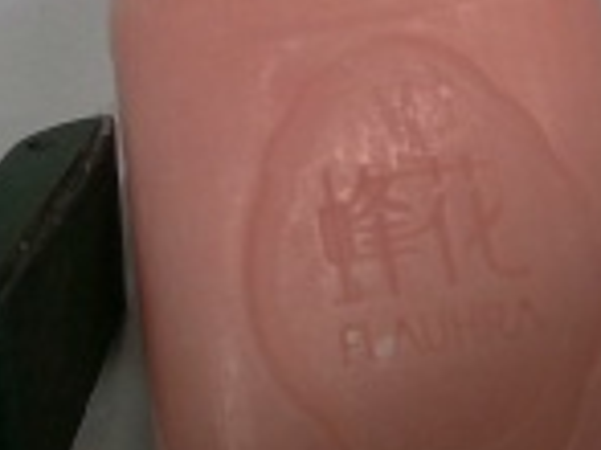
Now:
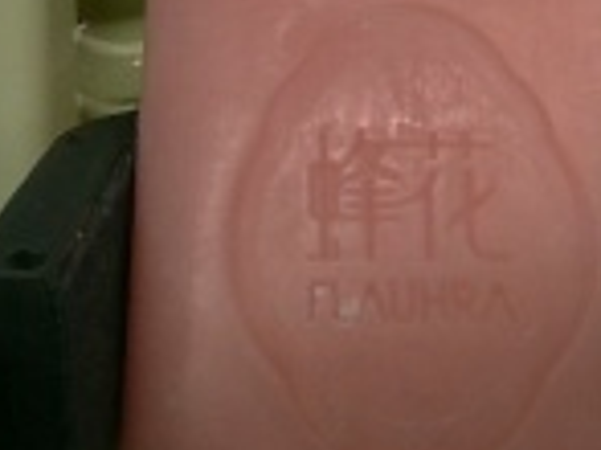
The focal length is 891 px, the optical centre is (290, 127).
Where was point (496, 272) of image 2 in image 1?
moved
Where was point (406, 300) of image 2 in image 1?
moved
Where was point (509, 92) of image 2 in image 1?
moved
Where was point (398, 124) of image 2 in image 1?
moved
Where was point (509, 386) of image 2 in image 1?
moved
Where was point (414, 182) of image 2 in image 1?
moved
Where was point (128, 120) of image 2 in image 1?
on the gripper
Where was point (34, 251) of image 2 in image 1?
on the gripper
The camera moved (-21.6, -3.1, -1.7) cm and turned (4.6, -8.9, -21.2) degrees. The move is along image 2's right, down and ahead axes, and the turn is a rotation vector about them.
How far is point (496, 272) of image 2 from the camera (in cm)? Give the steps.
In image 1: it moved, so can't triangulate
Depth ≈ 7.6 cm
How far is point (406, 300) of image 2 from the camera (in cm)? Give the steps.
In image 1: it moved, so can't triangulate
Depth ≈ 7.5 cm
